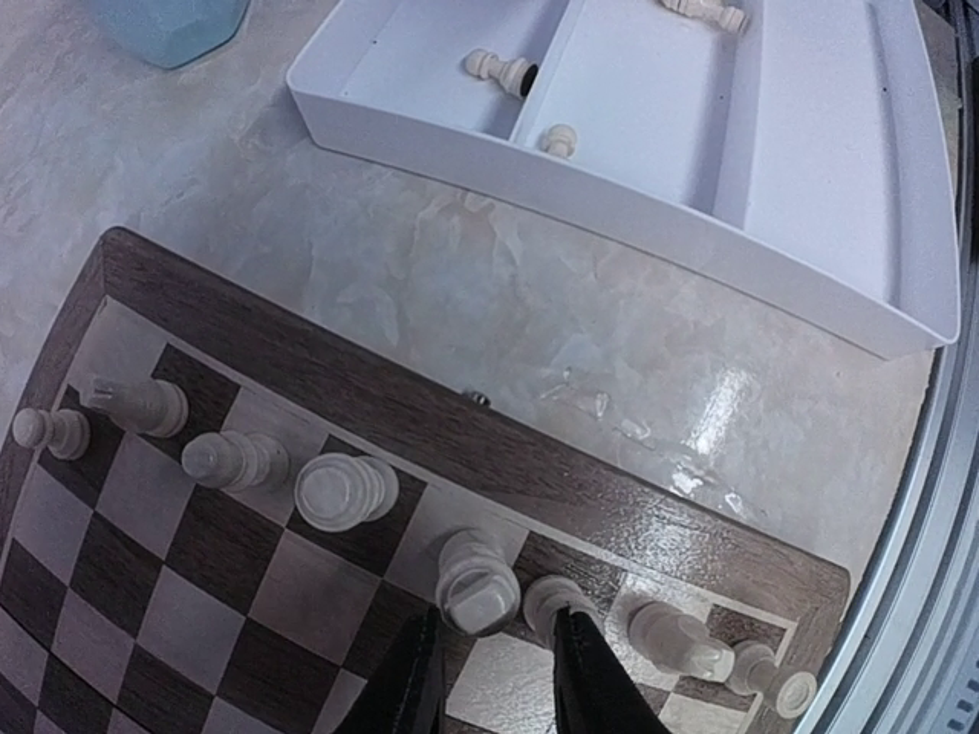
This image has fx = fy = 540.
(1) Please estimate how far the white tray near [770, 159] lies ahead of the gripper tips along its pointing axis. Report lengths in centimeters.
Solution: 15.7
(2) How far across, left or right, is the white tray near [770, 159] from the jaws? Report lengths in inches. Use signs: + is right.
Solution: 4.7
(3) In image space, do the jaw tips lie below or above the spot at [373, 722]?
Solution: above
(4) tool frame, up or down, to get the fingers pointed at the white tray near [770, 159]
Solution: up
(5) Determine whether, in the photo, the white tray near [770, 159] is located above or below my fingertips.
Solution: above
